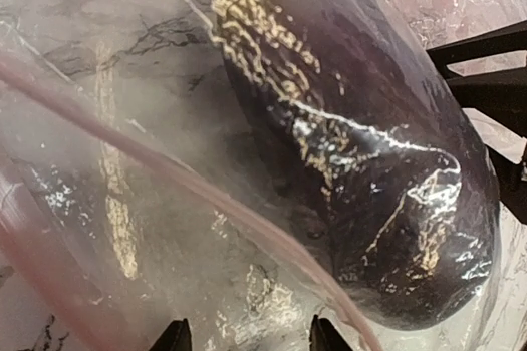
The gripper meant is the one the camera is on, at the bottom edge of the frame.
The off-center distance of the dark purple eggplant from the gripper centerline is 1.3 inches right.
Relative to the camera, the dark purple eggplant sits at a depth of 3.8 inches.
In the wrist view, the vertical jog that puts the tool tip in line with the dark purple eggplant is 2.1 inches up.
